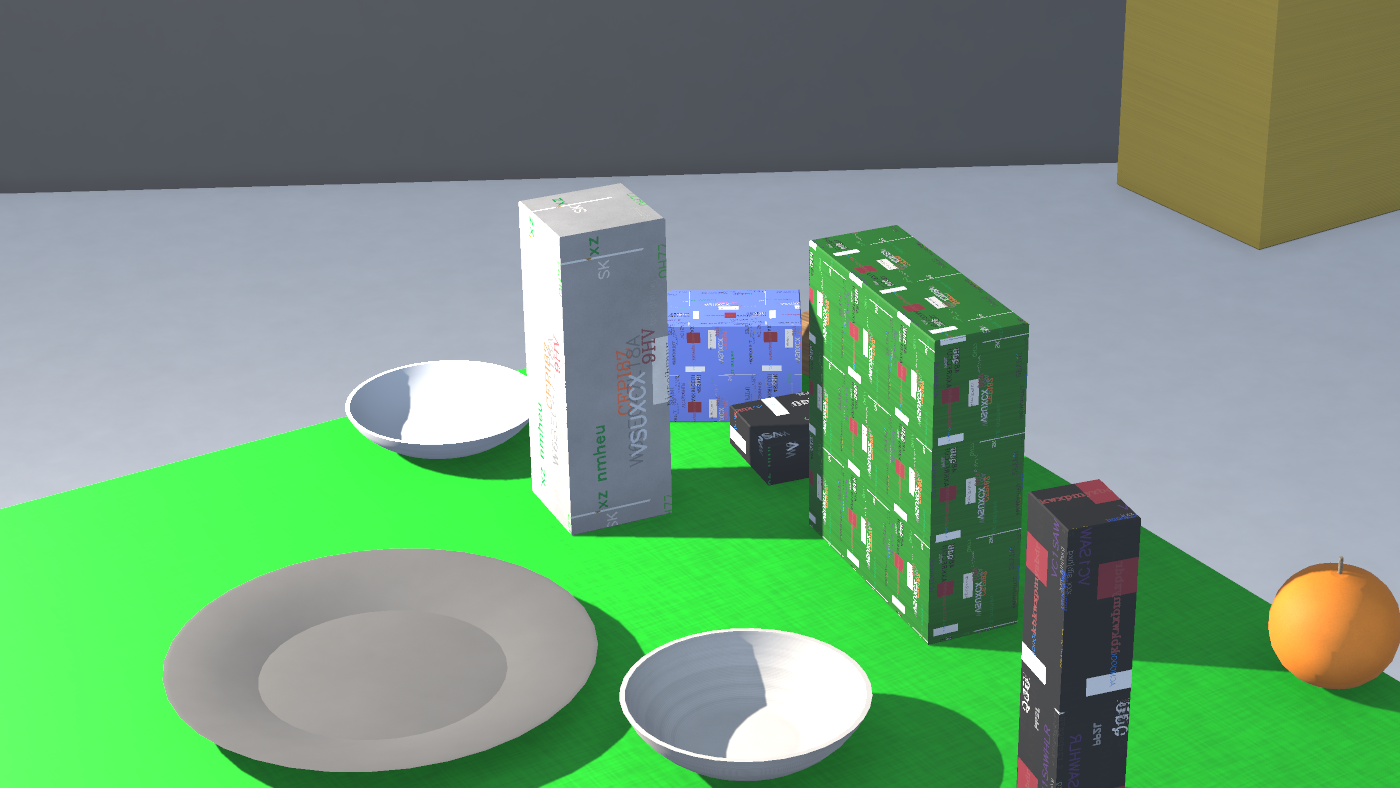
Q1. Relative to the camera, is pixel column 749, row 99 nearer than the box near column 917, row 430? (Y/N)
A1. N

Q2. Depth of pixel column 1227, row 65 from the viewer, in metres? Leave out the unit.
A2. 4.40

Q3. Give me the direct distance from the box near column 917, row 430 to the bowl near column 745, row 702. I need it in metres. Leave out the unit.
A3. 0.18

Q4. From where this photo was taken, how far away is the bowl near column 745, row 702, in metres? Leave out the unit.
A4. 1.54

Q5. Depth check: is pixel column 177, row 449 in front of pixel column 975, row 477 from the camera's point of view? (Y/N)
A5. N

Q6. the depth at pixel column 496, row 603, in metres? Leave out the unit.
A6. 1.64

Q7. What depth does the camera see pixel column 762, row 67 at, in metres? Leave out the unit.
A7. 4.73

